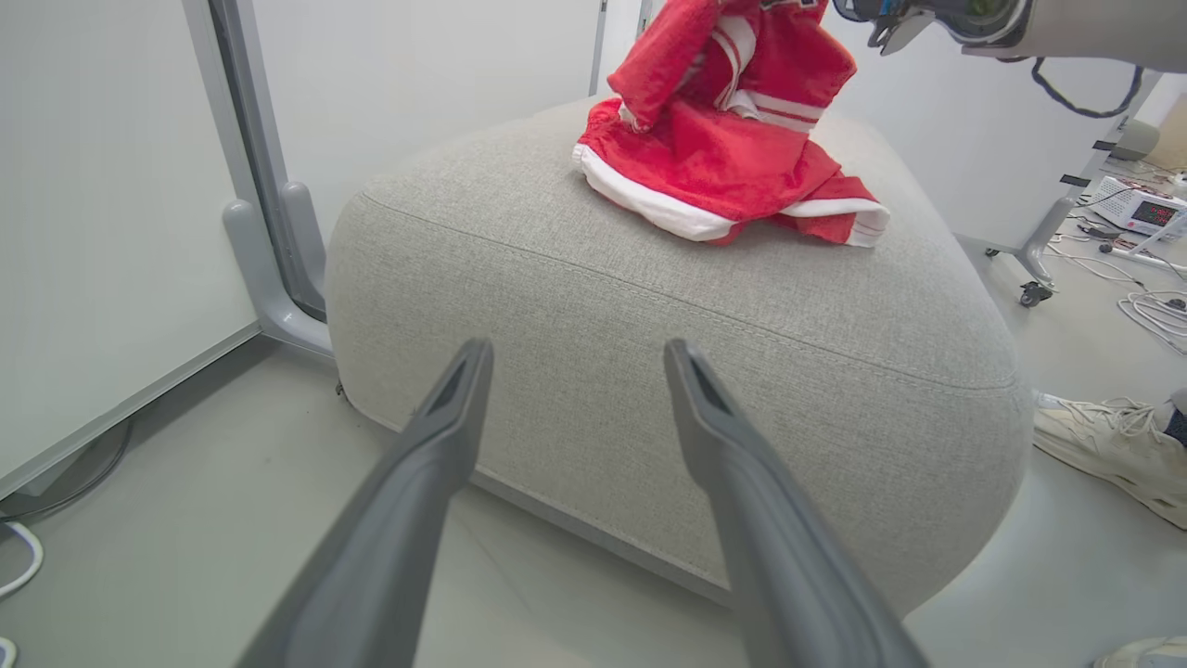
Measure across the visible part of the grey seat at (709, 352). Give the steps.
Real span ≈ 52.1 cm
Edge pixels: (329, 324), (1018, 376)
Apparent span = √((1018 − 329)² + (376 − 324)²) = 691 px
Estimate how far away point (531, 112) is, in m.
1.134
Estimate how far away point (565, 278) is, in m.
0.308
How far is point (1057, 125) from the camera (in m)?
1.024
